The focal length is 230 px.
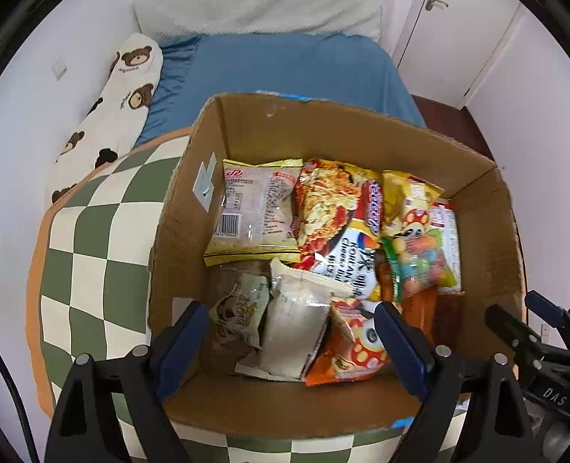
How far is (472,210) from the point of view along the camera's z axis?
22.4 centimetres

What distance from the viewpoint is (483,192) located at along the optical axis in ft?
0.666

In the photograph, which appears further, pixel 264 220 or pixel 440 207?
pixel 440 207

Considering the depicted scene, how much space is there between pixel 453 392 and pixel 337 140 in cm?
21.0

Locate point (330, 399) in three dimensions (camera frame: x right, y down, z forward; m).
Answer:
(0.036, 0.135, 0.147)

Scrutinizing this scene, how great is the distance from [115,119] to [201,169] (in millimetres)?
863

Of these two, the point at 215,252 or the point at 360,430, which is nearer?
the point at 360,430

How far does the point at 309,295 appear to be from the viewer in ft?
0.564

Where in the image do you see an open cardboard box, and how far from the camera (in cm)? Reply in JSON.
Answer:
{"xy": [326, 130], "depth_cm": 19.3}

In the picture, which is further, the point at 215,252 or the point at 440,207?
the point at 440,207

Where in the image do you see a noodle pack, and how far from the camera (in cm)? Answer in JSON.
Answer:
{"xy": [333, 216], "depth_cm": 20.7}

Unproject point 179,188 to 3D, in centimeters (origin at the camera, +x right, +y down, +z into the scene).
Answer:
(-7.3, -3.0, 14.5)

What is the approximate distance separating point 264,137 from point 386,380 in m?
0.269

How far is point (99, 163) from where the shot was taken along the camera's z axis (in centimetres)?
57.7

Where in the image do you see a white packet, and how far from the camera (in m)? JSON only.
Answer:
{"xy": [296, 321], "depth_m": 0.168}

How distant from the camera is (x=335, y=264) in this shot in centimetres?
19.6

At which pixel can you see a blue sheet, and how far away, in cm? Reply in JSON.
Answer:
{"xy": [281, 70], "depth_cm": 80.4}

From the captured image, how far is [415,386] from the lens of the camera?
0.060 meters

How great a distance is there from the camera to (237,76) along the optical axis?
792 mm

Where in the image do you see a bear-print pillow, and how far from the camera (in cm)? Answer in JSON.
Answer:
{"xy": [116, 104], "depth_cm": 65.9}

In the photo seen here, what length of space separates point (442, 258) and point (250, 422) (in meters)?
0.232

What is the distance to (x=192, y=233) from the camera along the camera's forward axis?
17.2 centimetres
